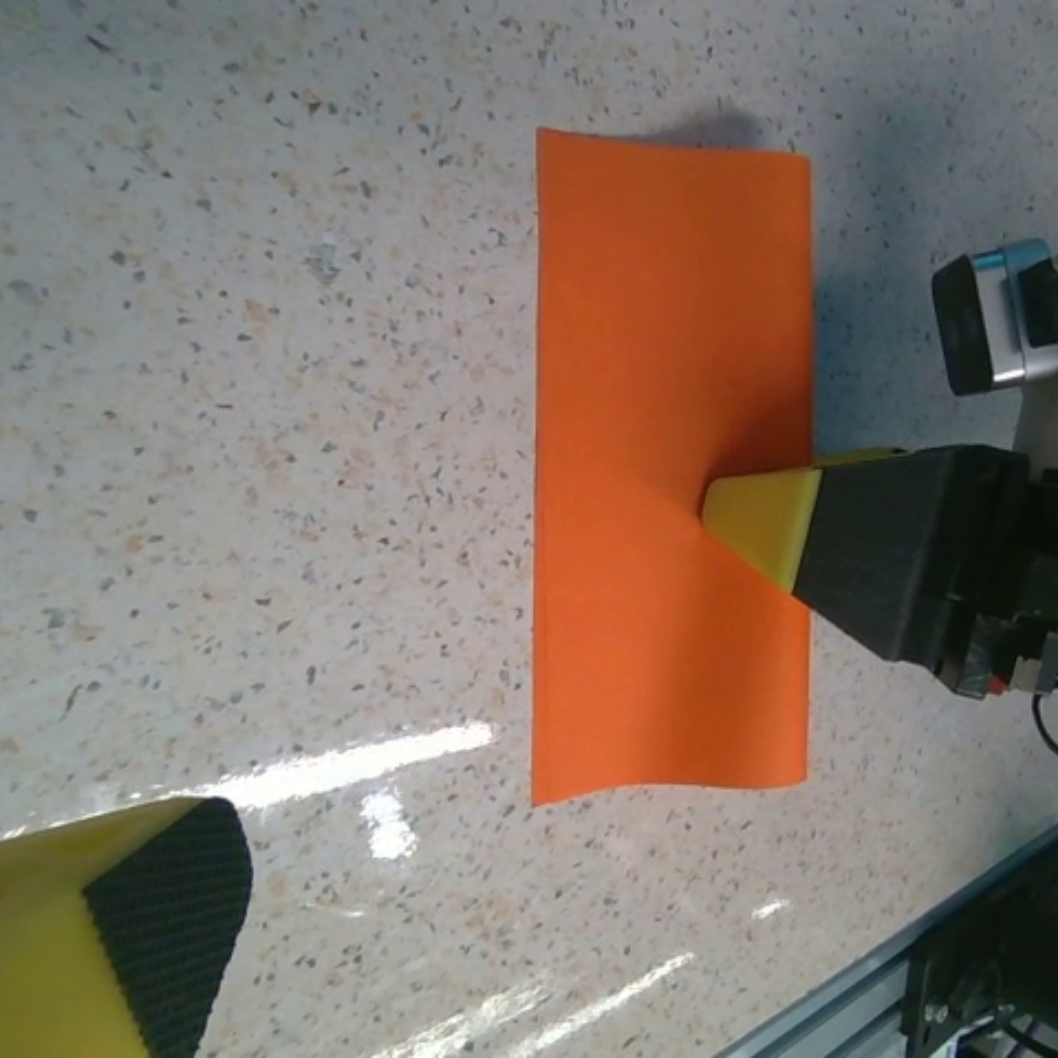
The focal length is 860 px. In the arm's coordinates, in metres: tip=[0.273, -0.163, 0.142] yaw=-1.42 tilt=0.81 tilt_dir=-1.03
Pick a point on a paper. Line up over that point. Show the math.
Paper: at (664, 397)
Going straight down, the gripper lands at: (237, 598)
Gap right in the image ≈ 0.118 m
Gap up in the image ≈ 0.041 m
Image right, in the arm's axes = (cos(yaw), sin(yaw)) = (cos(-1.42), sin(-1.42)) = (0.150, -0.989)
Image up, in the arm's axes = (-sin(yaw), cos(yaw)) = (0.989, 0.150)
Move = gap right × image right + gap up × image up = 0.118 × (0.150, -0.989) + 0.041 × (0.989, 0.150) = (0.058, -0.111) m
New position = tip + move = (0.273, -0.163) + (0.058, -0.111) = (0.331, -0.274) m
Length of the move = √(0.058² + (-0.111)²) = 0.125 m
Lined up to begin with (within 0.02 m)? 0.125 ≥ 0.02, so no
